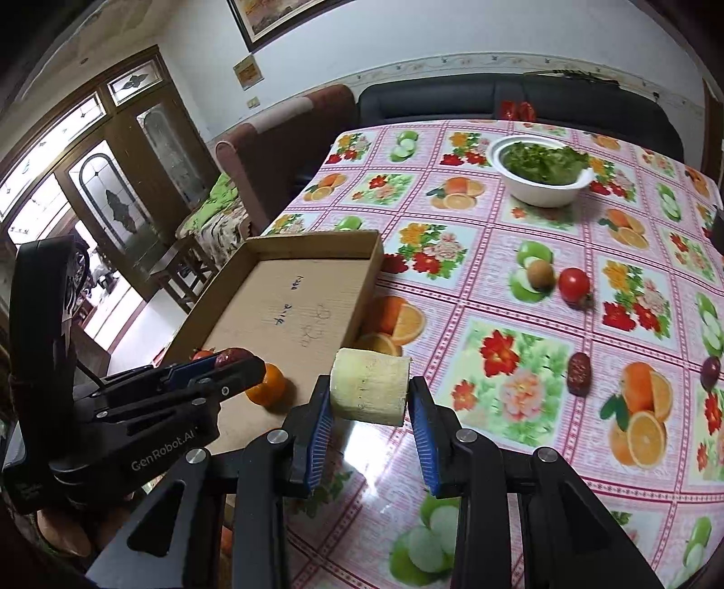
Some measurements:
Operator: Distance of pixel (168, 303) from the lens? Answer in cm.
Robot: 208.0 centimeters
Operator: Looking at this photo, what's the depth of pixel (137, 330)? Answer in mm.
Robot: 2006 millimeters
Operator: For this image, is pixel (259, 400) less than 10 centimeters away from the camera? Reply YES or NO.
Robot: NO
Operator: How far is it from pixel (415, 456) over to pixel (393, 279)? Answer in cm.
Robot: 17.6 centimeters
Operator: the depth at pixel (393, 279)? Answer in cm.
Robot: 28.7 centimeters
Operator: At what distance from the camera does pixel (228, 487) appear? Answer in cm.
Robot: 6.1 centimeters
